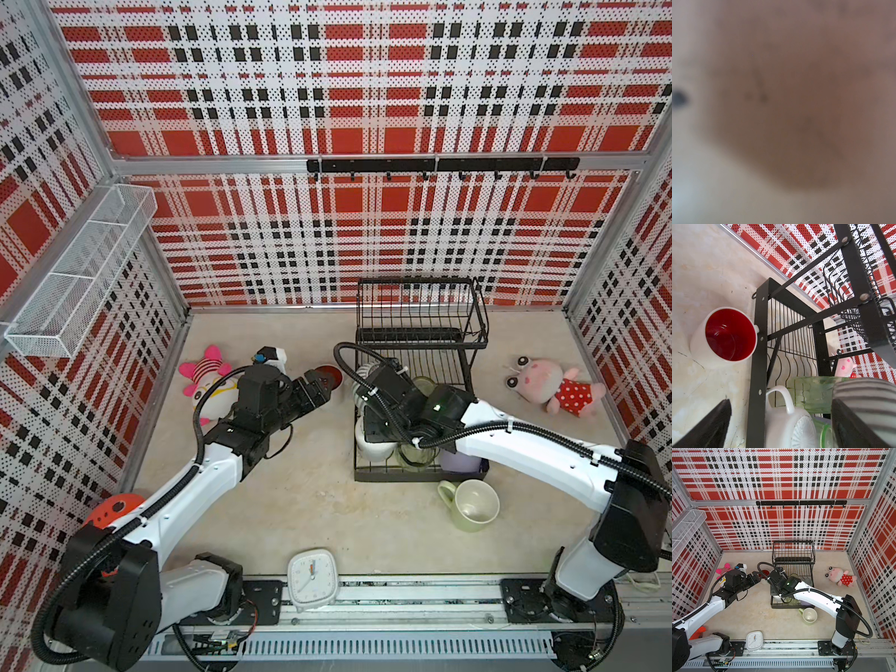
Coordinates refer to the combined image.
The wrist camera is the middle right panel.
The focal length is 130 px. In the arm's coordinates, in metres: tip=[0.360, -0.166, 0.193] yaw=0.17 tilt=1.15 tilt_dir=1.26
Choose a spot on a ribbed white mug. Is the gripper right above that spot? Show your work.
Ribbed white mug: at (880, 410)
Going straight down, the gripper lands at: (703, 405)
Error right in the picture ≈ 0.073 m
Error up in the picture ≈ -0.004 m
Picture right, in the arm's axes = (cos(yaw), sin(yaw)) = (cos(0.17), sin(0.17)) = (0.986, 0.169)
Picture up, in the arm's axes = (-sin(yaw), cos(yaw)) = (-0.169, 0.986)
Move = error right × picture right + error up × picture up = 0.073 × (0.986, 0.169) + (-0.004) × (-0.169, 0.986) = (0.073, 0.008) m
New position = tip + move = (0.360, -0.166) + (0.073, 0.008) = (0.433, -0.158) m
Distance to move = √(0.073² + 0.008²) = 0.073 m
Lined up (within 0.02 m)? 0.073 ≥ 0.02, so no
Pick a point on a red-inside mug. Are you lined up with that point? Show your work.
Red-inside mug: at (729, 336)
Going straight down, the gripper lands at: (703, 405)
Error right in the picture ≈ 0.015 m
Error up in the picture ≈ 0.117 m
Picture right, in the arm's axes = (cos(yaw), sin(yaw)) = (cos(0.17), sin(0.17)) = (0.986, 0.169)
Picture up, in the arm's axes = (-sin(yaw), cos(yaw)) = (-0.169, 0.986)
Move = error right × picture right + error up × picture up = 0.015 × (0.986, 0.169) + 0.117 × (-0.169, 0.986) = (-0.005, 0.118) m
New position = tip + move = (0.360, -0.166) + (-0.005, 0.118) = (0.355, -0.048) m
Distance to move = √((-0.005)² + 0.118²) = 0.118 m
Lined up (within 0.02 m)? 0.118 ≥ 0.02, so no
